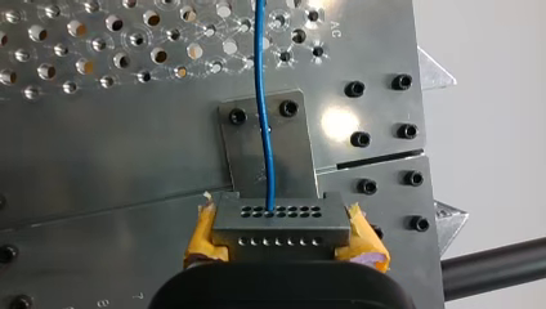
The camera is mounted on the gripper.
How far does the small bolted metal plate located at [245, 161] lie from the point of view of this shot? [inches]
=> In camera coordinates, the small bolted metal plate located at [245, 161] has a depth of 8.9 inches.
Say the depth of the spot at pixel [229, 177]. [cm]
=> Measured from the camera, the spot at pixel [229, 177] is 23.0 centimetres away.
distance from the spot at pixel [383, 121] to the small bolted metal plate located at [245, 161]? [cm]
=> The distance from the spot at pixel [383, 121] to the small bolted metal plate located at [245, 161] is 8.9 centimetres.
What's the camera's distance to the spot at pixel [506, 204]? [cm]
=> From where the picture was taken, the spot at pixel [506, 204] is about 30.0 centimetres away.
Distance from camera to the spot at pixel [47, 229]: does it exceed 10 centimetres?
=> Yes.
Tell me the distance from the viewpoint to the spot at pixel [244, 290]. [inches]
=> The distance from the camera to the spot at pixel [244, 290] is 3.2 inches.
